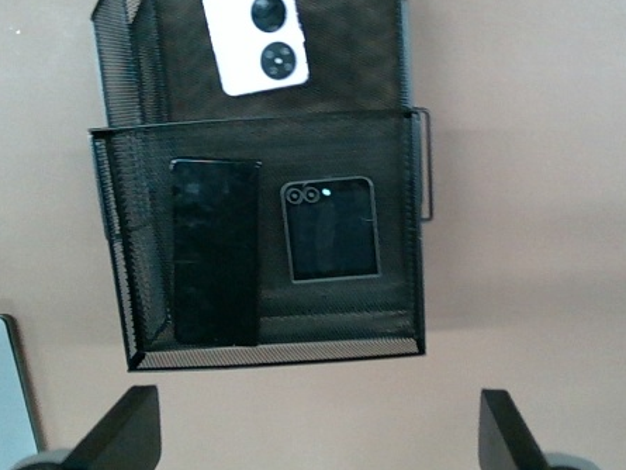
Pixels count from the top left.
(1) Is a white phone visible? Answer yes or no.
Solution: yes
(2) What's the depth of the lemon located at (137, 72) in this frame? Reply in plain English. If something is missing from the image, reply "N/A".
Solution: N/A
